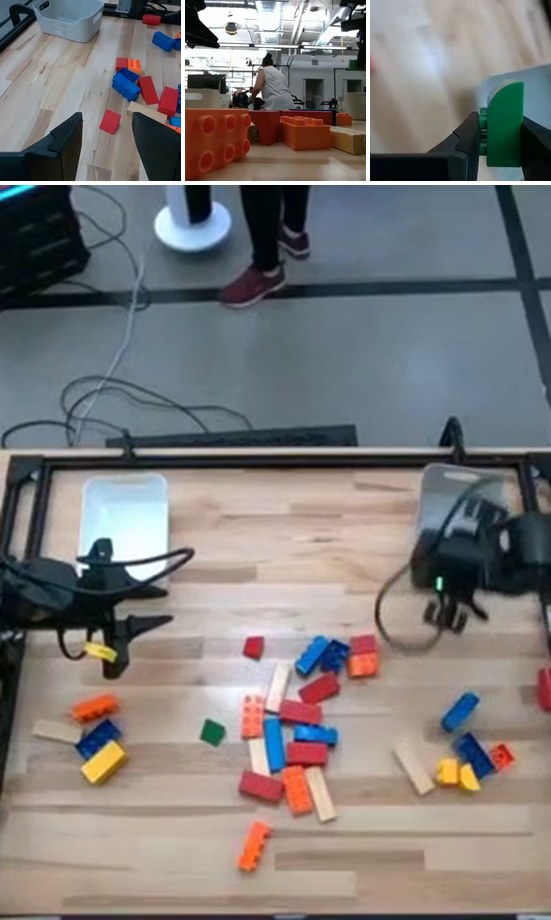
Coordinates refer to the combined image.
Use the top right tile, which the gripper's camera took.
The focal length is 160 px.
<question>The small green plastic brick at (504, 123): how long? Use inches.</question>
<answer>~1.7 inches</answer>
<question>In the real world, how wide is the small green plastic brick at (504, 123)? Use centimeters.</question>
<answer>~2.3 centimeters</answer>
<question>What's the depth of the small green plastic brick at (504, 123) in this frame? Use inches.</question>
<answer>~3.4 inches</answer>
